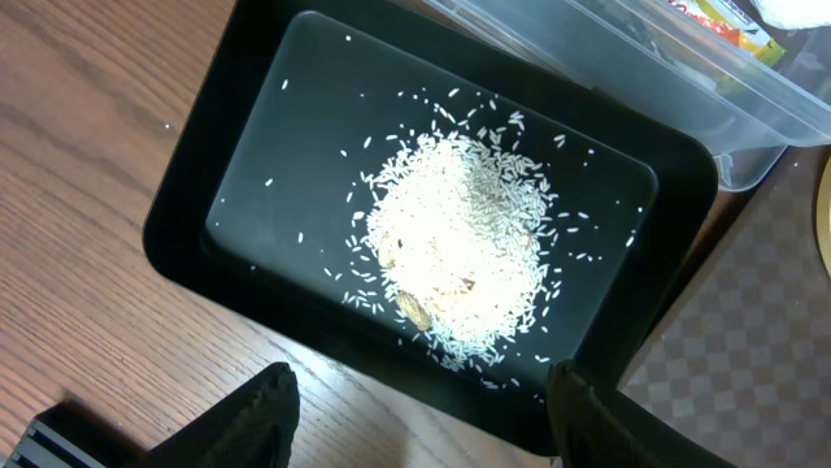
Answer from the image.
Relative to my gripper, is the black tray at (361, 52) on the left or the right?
Left
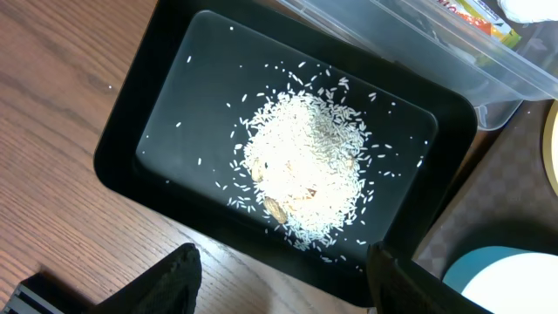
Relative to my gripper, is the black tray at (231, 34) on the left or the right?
Left
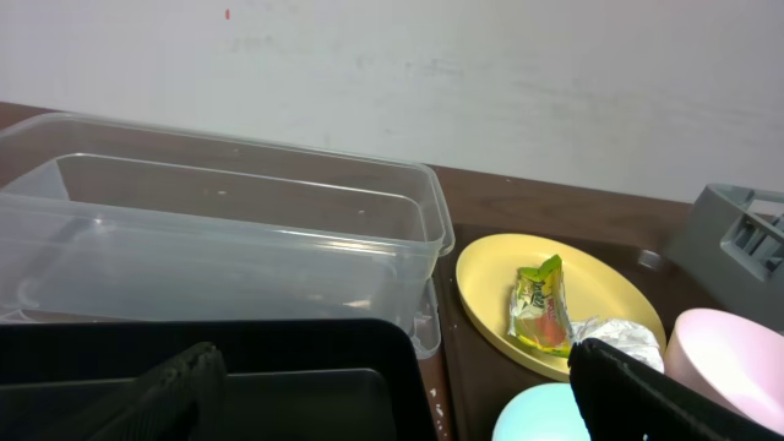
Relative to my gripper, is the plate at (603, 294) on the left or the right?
Right
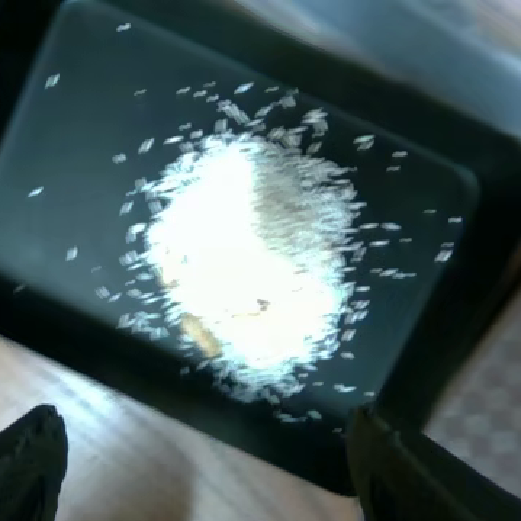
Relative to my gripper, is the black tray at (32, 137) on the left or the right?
Left
